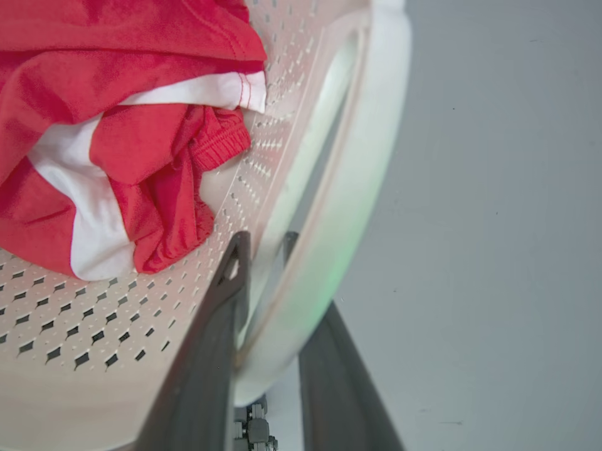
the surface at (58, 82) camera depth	0.136 m
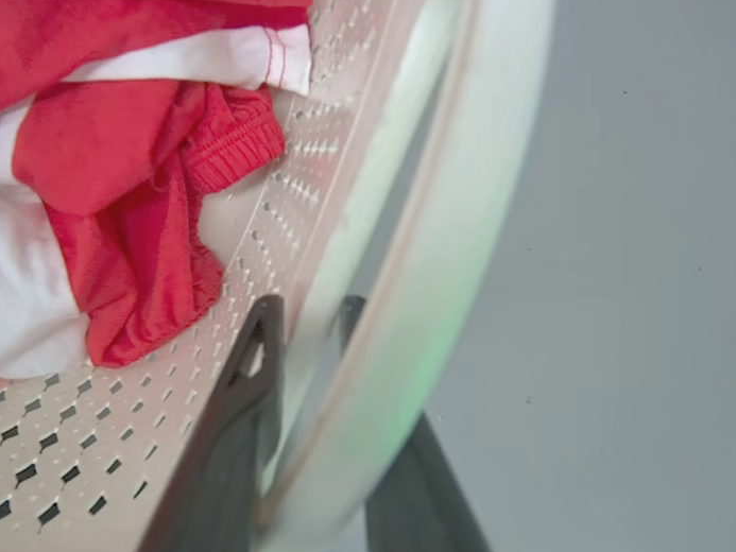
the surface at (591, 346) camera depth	0.439 m
